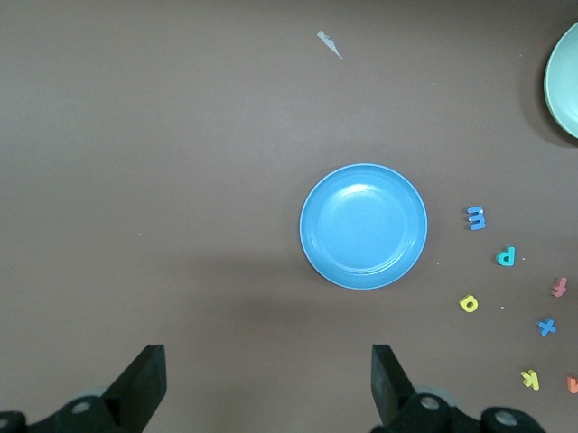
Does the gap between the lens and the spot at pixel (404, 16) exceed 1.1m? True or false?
false

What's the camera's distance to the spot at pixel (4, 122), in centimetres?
55.9cm

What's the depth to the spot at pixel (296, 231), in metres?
0.568m

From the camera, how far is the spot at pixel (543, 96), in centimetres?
54.0cm

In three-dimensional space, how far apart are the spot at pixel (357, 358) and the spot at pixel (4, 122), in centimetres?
69.4cm

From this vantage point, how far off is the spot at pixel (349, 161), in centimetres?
55.6cm

